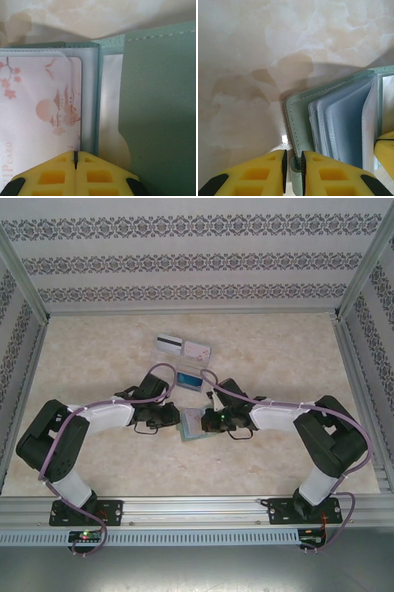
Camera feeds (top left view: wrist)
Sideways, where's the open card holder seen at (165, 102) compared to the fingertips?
Best guess: 34 millimetres to the right.
